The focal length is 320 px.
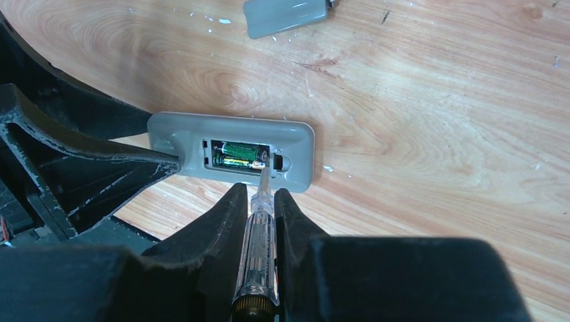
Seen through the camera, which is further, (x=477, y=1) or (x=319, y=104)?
(x=319, y=104)

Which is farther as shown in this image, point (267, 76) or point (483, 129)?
point (267, 76)

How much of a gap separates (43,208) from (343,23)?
0.199m

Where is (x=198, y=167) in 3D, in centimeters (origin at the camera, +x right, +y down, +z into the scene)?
(-6.5, 0.5, 23.5)

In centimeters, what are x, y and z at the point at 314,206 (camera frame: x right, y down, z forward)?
(2.2, 3.4, 24.0)

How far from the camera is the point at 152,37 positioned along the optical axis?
0.234 meters

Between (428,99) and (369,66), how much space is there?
0.040 metres

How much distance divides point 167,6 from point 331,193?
18.1cm

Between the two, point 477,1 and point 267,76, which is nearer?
point 477,1

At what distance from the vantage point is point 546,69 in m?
0.170

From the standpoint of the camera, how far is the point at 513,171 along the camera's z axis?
0.191m

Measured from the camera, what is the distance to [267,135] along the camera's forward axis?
210mm

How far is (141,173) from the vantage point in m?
0.207

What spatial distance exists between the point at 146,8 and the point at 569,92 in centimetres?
27.3

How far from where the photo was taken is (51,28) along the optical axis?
0.261 metres

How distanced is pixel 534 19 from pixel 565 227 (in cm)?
12.3

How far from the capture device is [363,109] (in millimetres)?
205

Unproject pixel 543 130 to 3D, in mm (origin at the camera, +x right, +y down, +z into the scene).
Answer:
(145, -17, 180)

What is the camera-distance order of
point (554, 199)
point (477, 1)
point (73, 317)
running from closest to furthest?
point (73, 317), point (477, 1), point (554, 199)

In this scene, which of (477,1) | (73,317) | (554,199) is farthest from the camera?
(554,199)

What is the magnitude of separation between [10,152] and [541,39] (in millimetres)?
270

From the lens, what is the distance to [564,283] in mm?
204

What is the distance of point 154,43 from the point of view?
0.235m
